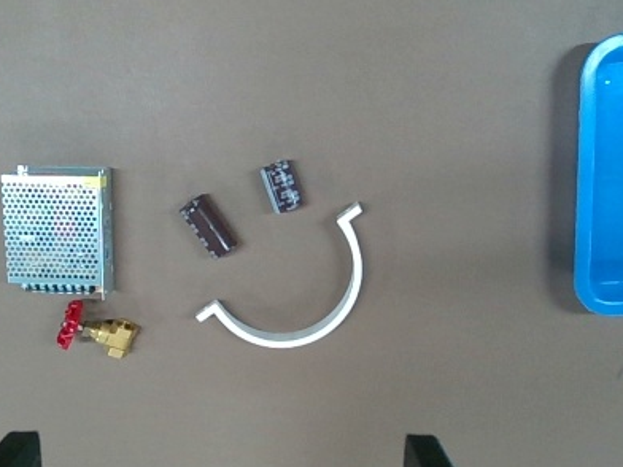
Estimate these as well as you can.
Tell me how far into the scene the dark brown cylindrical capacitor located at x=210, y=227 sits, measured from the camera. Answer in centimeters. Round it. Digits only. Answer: 60
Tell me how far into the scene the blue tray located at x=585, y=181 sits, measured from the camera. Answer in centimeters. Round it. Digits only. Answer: 59
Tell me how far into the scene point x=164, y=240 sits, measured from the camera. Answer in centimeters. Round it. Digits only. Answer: 63
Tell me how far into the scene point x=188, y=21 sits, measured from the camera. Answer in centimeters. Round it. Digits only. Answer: 59
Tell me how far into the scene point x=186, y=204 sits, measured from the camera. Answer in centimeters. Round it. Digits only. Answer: 62
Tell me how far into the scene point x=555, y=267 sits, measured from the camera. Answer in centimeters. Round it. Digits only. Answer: 64
